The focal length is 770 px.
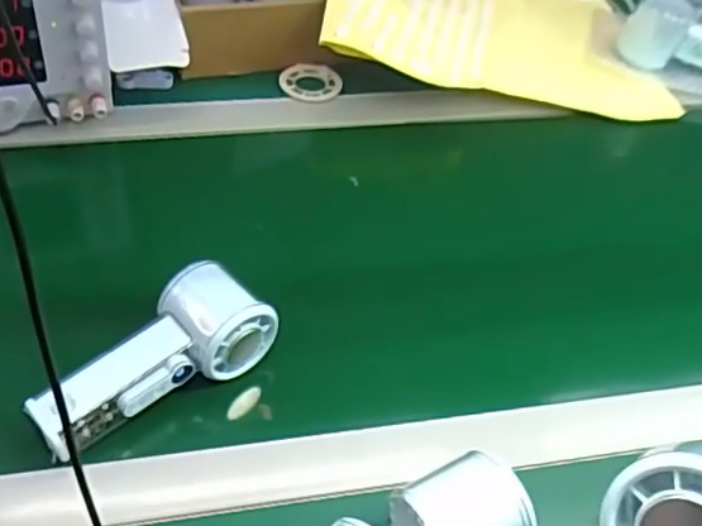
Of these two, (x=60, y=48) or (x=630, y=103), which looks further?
(x=630, y=103)

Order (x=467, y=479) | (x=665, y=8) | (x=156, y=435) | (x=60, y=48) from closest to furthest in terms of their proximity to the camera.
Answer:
(x=467, y=479), (x=156, y=435), (x=60, y=48), (x=665, y=8)

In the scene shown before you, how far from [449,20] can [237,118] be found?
0.223m

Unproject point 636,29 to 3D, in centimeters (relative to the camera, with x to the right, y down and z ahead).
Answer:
(29.2, -23.9, 81.6)

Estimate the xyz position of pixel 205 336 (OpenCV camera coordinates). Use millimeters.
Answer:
(-88, 45, 456)

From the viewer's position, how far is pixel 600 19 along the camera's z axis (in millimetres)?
879

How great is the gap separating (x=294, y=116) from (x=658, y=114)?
13.60 inches

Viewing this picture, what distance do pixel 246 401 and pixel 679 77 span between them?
59.4 cm

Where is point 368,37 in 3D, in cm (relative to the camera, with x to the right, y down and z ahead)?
(1.4, -19.3, 66.1)

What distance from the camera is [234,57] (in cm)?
72.4

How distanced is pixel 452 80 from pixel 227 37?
8.42 inches

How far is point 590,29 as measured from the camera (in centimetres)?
86.2

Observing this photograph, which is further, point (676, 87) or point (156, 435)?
point (676, 87)

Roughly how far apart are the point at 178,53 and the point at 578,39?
435 millimetres

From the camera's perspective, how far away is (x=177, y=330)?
47.2 cm

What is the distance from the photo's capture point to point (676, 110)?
0.761 m

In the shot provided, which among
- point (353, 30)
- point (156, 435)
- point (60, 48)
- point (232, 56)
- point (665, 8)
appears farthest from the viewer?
point (665, 8)

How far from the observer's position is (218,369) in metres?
0.475

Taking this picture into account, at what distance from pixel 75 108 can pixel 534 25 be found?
46.5 cm

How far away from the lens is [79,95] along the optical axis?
63.0 centimetres

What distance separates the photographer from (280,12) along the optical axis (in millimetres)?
713

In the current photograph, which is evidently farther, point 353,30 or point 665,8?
point 665,8

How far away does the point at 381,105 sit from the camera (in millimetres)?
724
